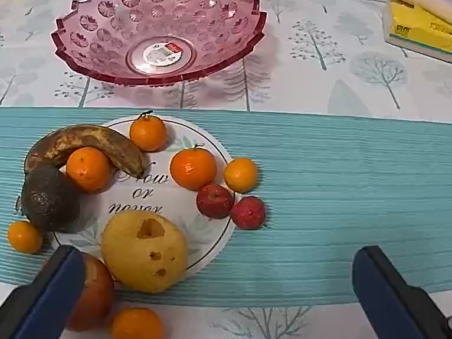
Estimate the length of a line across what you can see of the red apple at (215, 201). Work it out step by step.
Actual span ≈ 3.4 cm
Opposite edges: (197, 195), (231, 207)
Span in pixels = √((231 − 197)² + (207 − 195)²) = 36 px
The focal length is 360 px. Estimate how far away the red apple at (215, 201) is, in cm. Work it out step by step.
Depth = focal length × actual span ÷ span in pixels = 360 × 3.4 ÷ 36 = 34.0 cm
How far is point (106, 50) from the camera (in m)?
0.48
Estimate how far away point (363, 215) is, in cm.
34.8
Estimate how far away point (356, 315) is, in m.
0.28
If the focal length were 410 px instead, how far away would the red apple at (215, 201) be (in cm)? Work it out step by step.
Depth = focal length × actual span ÷ span in pixels = 410 × 3.4 ÷ 36 = 38.7 cm
